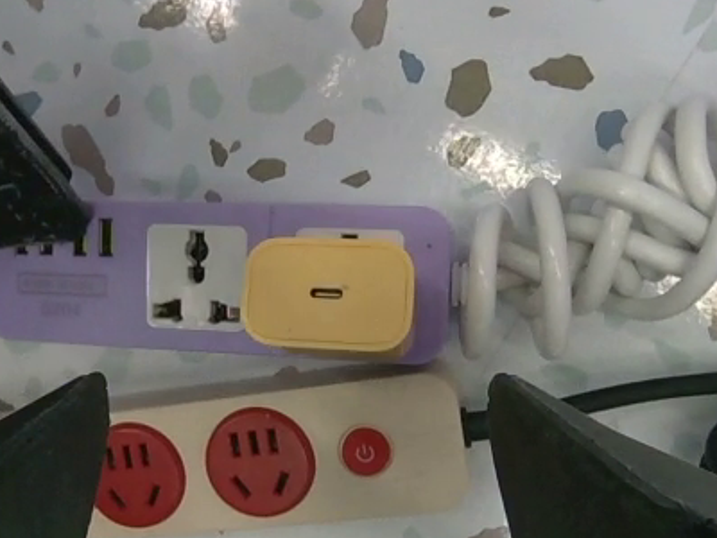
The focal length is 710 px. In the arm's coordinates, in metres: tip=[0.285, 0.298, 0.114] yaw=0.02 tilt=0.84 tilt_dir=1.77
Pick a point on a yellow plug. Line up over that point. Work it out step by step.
Yellow plug: pixel (330, 296)
Where the gripper would land: (340, 354)
Offset right in the image ≈ 0.003 m
Offset up in the image ≈ 0.019 m
Image right, in the arm's axes = (cos(yaw), sin(yaw)) = (cos(0.02), sin(0.02)) = (1.000, 0.020)
Image up, in the arm's axes = (-sin(yaw), cos(yaw)) = (-0.020, 1.000)
Move = offset right · image right + offset up · image up = 0.003 · (1.000, 0.020) + 0.019 · (-0.020, 1.000) = (0.003, 0.019) m
Target = tip + move = (0.285, 0.298) + (0.003, 0.019) = (0.288, 0.317) m
Length of the move = √(0.003² + 0.019²) = 0.019 m
Lined up already (within 0.02 m)? 0.019 < 0.02, so yes
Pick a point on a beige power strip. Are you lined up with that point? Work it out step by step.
Beige power strip: pixel (382, 449)
Where the gripper would land: (340, 354)
Offset right in the image ≈ 0.012 m
Offset up in the image ≈ -0.031 m
Image right, in the arm's axes = (cos(yaw), sin(yaw)) = (cos(0.02), sin(0.02)) = (1.000, 0.020)
Image up, in the arm's axes = (-sin(yaw), cos(yaw)) = (-0.020, 1.000)
Move = offset right · image right + offset up · image up = 0.012 · (1.000, 0.020) + (-0.031) · (-0.020, 1.000) = (0.013, -0.031) m
Target = tip + move = (0.285, 0.298) + (0.013, -0.031) = (0.298, 0.267) m
Length of the move = √(0.013² + (-0.031)²) = 0.034 m
Lined up (within 0.02 m)? 0.034 ≥ 0.02, so no
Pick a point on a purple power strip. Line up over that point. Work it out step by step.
Purple power strip: pixel (63, 295)
Where the gripper would land: (340, 354)
Offset right in the image ≈ -0.096 m
Offset up in the image ≈ 0.017 m
Image right, in the arm's axes = (cos(yaw), sin(yaw)) = (cos(0.02), sin(0.02)) = (1.000, 0.020)
Image up, in the arm's axes = (-sin(yaw), cos(yaw)) = (-0.020, 1.000)
Move = offset right · image right + offset up · image up = -0.096 · (1.000, 0.020) + 0.017 · (-0.020, 1.000) = (-0.096, 0.015) m
Target = tip + move = (0.285, 0.298) + (-0.096, 0.015) = (0.189, 0.313) m
Length of the move = √((-0.096)² + 0.015²) = 0.097 m
Lined up already (within 0.02 m)? 0.097 ≥ 0.02, so no
